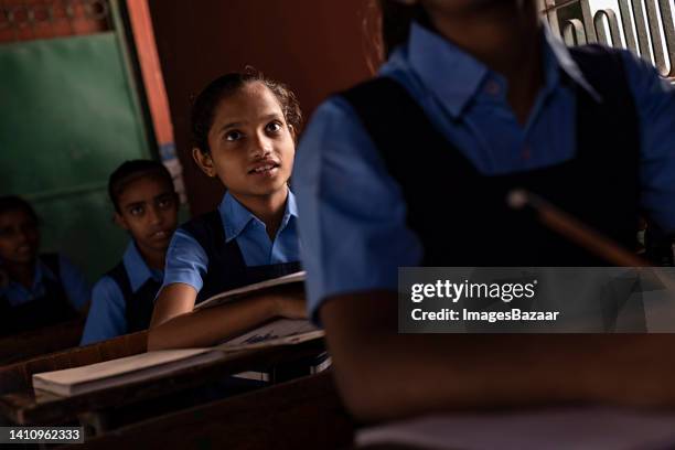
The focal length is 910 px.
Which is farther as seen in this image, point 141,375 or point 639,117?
point 141,375

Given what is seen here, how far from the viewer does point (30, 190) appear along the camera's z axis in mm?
5438

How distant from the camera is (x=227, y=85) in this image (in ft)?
8.00

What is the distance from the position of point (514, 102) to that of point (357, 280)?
0.31 meters

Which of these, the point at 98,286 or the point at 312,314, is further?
the point at 98,286

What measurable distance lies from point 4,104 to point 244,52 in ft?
5.93

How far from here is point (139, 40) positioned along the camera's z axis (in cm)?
547

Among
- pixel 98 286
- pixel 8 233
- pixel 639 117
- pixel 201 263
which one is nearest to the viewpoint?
pixel 639 117

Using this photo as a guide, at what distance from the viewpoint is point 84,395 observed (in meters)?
1.40

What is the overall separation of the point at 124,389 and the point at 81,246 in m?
4.30

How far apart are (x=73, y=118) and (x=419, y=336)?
499 cm

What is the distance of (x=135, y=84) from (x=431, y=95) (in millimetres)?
4782

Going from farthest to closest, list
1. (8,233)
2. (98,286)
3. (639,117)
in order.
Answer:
(8,233), (98,286), (639,117)

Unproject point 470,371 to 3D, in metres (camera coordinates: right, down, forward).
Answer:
(0.12, 0.13, 0.82)

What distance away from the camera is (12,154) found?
17.7 feet

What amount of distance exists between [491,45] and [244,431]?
2.66 ft

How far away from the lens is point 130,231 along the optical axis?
3.71m

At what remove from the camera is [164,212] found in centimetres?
364

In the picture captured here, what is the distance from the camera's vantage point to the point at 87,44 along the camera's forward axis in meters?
5.46

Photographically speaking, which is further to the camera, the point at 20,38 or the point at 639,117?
the point at 20,38

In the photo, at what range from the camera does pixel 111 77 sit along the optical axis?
5.53 meters

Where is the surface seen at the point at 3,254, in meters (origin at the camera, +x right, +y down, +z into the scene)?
(-1.77, 0.15, 4.84)

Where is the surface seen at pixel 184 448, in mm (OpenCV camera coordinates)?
(-246, 359, 1470)
